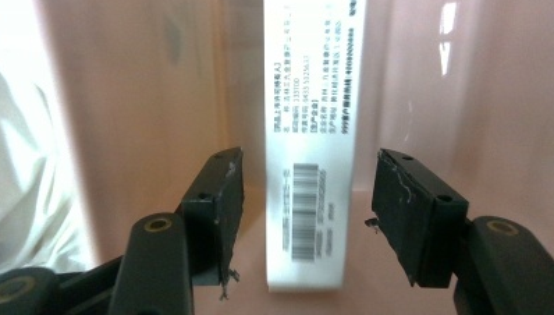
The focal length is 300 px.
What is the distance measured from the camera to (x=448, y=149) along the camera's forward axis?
0.627ft

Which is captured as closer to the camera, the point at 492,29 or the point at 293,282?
the point at 293,282

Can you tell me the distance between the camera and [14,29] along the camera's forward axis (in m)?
0.186

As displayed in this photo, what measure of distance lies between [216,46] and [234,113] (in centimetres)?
4.1

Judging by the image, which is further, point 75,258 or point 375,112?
point 75,258

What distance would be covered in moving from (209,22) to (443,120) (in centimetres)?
15.3

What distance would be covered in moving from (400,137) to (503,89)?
64 millimetres

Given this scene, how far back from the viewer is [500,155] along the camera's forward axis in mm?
190

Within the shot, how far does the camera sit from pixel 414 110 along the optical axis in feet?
0.606

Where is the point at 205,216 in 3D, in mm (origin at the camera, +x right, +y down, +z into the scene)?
(-17, 14, 70)

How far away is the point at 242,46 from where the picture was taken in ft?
0.593

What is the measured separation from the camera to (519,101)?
0.178 metres

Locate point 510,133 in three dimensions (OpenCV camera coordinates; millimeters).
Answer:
(144, -15, 185)

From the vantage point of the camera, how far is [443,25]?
16.9cm

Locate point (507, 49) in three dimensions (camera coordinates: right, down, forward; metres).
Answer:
(0.131, -0.061, 0.169)

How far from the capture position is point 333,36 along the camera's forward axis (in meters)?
0.078

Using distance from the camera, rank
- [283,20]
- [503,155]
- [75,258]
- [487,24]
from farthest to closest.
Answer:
[75,258], [503,155], [487,24], [283,20]

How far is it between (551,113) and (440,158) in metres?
0.066

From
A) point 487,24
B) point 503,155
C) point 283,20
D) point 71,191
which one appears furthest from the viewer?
point 71,191

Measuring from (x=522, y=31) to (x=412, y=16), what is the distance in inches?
2.39

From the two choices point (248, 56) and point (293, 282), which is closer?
point (293, 282)

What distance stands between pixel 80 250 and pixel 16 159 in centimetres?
10.2

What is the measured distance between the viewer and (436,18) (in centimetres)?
16.8
